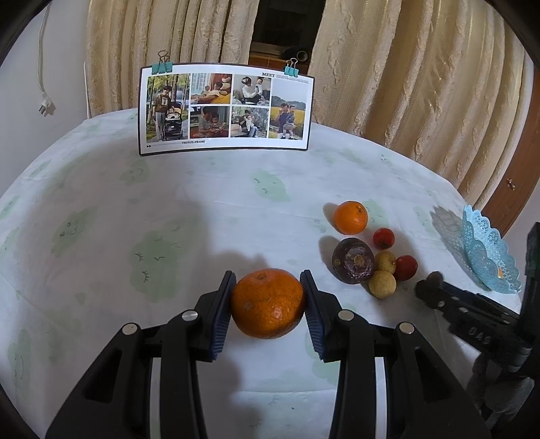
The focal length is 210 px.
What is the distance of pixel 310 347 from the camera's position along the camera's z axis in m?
0.129

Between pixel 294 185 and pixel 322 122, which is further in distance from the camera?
pixel 322 122

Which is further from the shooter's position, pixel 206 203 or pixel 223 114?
pixel 223 114

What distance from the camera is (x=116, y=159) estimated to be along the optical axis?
251 mm

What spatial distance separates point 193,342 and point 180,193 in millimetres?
191

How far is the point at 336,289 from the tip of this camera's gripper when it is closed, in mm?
76

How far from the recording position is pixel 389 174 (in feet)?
1.258

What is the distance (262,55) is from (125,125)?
0.504 m

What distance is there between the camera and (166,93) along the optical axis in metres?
0.239

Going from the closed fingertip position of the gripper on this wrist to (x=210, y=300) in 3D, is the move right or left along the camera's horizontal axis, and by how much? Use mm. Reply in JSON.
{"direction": "left", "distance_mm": 26}

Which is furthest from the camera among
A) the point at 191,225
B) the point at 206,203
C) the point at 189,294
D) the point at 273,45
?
the point at 273,45

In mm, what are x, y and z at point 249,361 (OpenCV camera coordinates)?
(-12, 93, 116)

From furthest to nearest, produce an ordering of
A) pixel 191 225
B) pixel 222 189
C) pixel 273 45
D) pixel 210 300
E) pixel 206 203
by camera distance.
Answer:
pixel 273 45, pixel 222 189, pixel 206 203, pixel 191 225, pixel 210 300

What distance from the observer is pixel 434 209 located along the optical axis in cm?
33.0

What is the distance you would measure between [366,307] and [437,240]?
220mm

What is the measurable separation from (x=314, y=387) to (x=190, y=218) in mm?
185

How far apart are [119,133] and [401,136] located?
908 mm

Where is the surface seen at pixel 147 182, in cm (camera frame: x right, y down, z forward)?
(-15.0, -5.0, 22.6)

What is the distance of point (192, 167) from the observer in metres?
0.264

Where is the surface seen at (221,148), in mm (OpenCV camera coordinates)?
(-74, -120, 313)

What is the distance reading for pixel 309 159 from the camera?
0.343 m

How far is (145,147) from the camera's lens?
0.870 ft

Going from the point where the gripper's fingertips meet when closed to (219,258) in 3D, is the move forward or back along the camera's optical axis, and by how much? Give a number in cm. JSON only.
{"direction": "forward", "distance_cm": 4.2}

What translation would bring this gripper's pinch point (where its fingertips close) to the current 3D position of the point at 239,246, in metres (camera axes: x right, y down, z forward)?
(-0.026, -0.013, 0.055)

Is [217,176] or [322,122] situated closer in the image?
[217,176]

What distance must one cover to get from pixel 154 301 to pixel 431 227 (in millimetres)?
398

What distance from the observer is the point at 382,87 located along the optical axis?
54.5 centimetres
